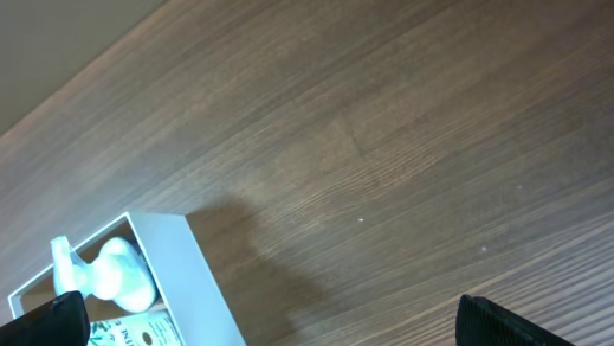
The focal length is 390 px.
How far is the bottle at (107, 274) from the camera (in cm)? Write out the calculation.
Physical size ≈ 8.3 cm
Edges: (53, 274), (149, 274)
Size in pixels = 149 - 53 = 96 px
Depth = focal length × physical size / size in pixels = 390 × 8.3 / 96 = 33.7 cm
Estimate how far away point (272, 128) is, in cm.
46.0
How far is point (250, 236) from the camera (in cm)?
44.8
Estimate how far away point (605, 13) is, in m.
0.364
